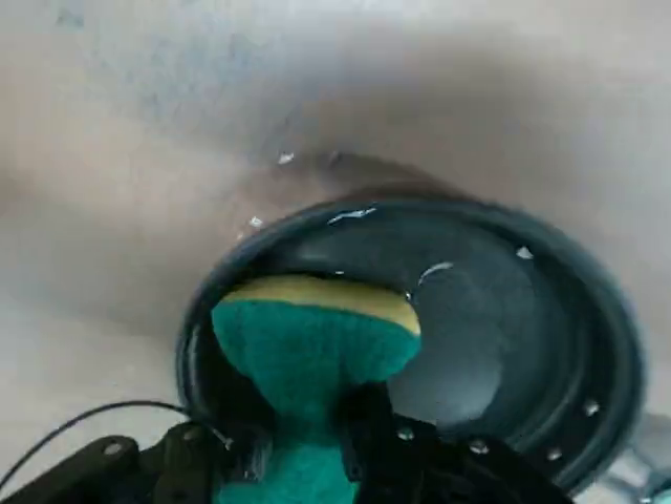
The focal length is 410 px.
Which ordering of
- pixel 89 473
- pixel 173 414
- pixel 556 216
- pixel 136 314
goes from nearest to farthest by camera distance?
pixel 89 473 < pixel 556 216 < pixel 136 314 < pixel 173 414

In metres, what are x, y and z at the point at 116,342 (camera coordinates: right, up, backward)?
(-0.101, -0.039, -0.184)

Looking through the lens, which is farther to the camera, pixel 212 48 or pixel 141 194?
pixel 141 194

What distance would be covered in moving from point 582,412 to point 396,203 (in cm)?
11.2

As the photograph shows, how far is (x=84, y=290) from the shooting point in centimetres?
17.2

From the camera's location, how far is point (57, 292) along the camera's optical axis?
174 mm

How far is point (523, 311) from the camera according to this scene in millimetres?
150

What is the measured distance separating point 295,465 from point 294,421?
0.53 inches

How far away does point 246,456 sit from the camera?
106 millimetres

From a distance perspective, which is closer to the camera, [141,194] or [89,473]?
[89,473]

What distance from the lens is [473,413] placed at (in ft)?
0.580

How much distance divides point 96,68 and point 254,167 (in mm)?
59

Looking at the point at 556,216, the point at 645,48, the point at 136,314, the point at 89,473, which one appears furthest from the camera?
the point at 136,314

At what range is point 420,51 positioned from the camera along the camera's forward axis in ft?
0.389

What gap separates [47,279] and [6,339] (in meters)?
0.048

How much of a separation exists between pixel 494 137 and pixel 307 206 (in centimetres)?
6.5

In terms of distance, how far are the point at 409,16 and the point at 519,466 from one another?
120 millimetres

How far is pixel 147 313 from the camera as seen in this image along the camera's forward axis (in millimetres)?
174

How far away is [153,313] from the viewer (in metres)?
0.173

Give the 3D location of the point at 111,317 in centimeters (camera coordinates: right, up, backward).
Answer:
(-10.0, -2.7, -17.7)

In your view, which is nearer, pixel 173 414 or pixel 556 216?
pixel 556 216

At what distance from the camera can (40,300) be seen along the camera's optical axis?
177 mm

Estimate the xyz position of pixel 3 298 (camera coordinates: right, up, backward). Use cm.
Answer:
(-14.9, -1.9, -17.9)
